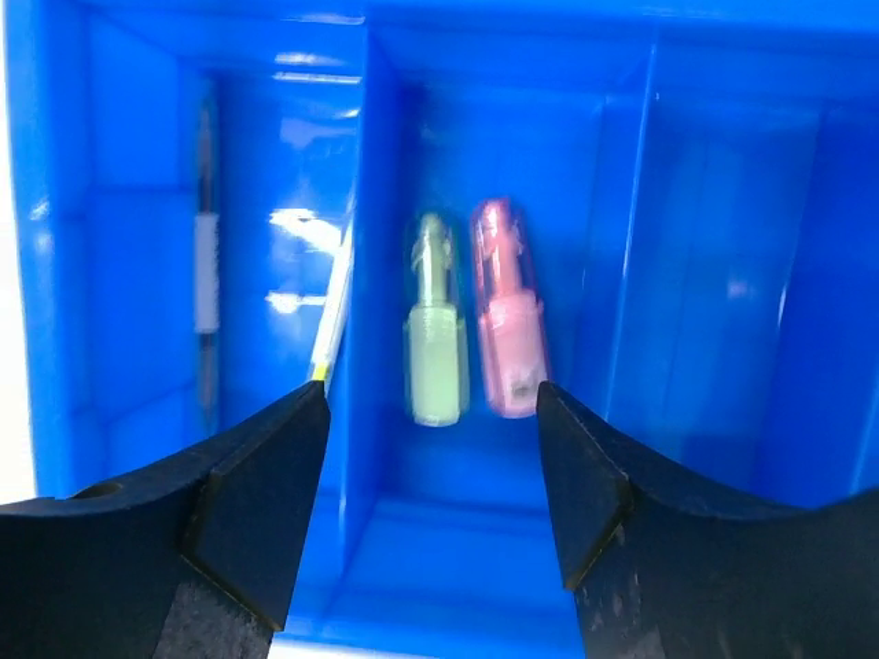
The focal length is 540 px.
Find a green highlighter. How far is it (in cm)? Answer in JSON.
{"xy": [437, 350], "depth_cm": 21.0}
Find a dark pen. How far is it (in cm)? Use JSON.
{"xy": [206, 288], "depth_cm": 22.4}
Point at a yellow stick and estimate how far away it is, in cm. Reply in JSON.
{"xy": [334, 309], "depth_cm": 22.7}
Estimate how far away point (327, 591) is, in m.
0.180
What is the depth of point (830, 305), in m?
0.186
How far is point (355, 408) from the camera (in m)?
0.184
